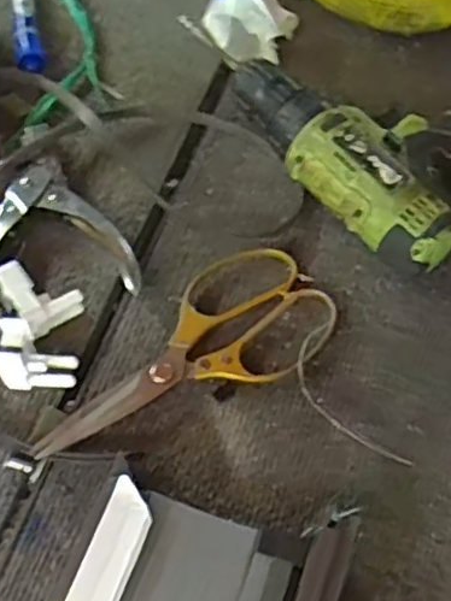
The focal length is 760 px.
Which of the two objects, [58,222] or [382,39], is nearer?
[58,222]

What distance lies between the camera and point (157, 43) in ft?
2.025

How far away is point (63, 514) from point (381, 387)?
0.203 m

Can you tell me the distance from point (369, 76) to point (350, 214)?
17.0 centimetres

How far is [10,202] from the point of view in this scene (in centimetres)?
50.1

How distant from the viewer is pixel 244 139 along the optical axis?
559 mm

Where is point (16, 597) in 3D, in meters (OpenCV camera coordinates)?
(-0.110, 0.157, 0.382)

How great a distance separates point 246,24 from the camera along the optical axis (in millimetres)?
614

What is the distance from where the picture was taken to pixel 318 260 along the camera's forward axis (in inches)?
20.07

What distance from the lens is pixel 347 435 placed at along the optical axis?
441 mm

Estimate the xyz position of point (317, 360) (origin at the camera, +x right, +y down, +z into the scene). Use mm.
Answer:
(56, 38, 466)

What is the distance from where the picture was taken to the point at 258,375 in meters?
0.454

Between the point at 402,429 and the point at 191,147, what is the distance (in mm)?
253

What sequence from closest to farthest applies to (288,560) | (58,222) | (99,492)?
(288,560), (99,492), (58,222)

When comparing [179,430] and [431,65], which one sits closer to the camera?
[179,430]

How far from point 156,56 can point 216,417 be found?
31.3cm

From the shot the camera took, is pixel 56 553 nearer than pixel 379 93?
Yes

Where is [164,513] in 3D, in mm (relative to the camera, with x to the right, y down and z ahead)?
(-32, 113, 389)

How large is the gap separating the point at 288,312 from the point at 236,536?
0.511 ft

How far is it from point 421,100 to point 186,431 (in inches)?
13.20

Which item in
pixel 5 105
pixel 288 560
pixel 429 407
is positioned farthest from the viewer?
pixel 5 105

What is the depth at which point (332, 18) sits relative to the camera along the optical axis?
625 mm

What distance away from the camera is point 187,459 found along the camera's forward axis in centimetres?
42.9
